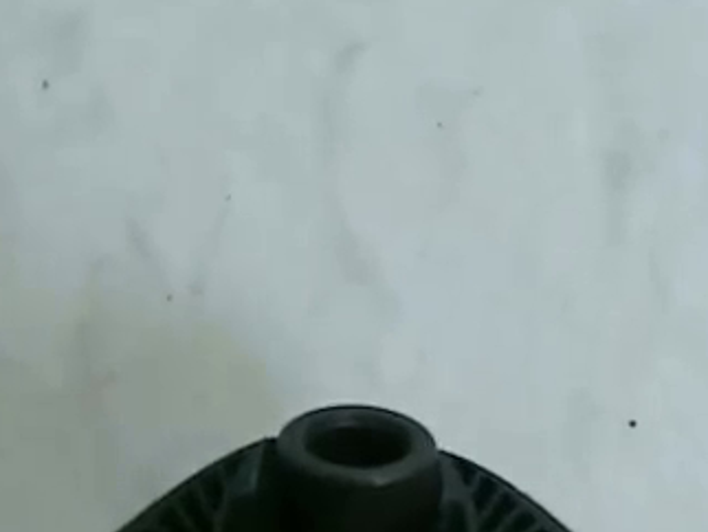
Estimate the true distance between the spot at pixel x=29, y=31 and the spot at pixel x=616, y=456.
That's roughly 0.124 metres.
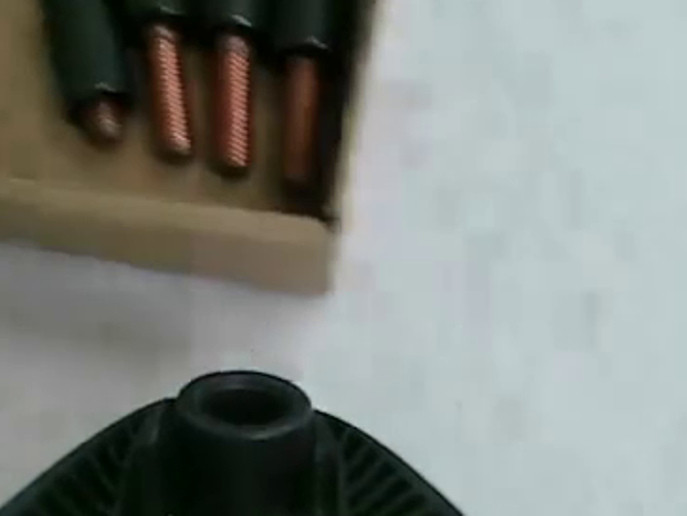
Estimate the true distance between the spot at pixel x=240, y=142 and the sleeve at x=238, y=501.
That's roughly 0.099 metres.
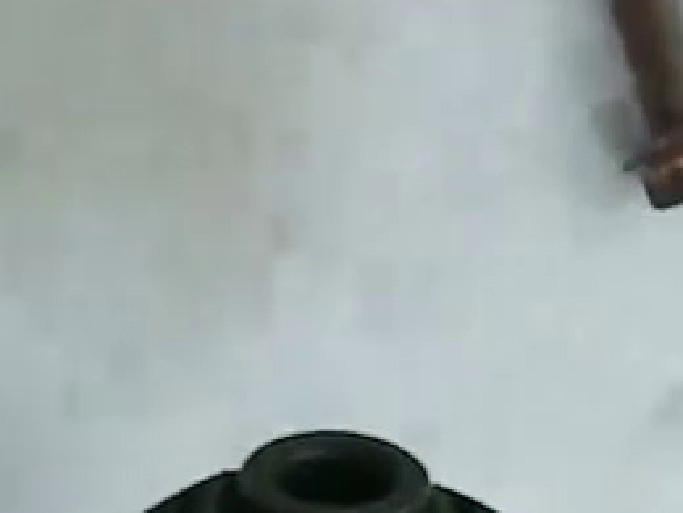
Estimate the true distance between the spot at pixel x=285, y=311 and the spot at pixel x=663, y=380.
That's roughly 0.061 metres.
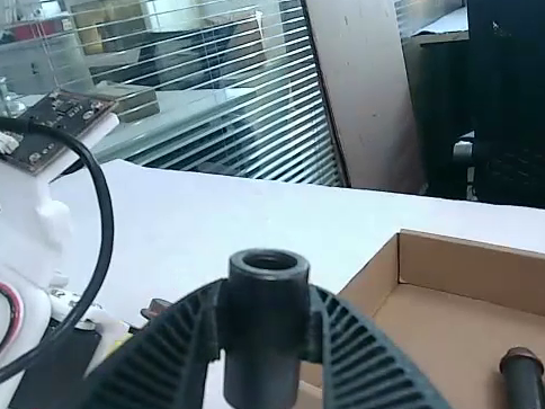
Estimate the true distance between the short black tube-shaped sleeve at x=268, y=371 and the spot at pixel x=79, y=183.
That's roughly 0.617 metres.
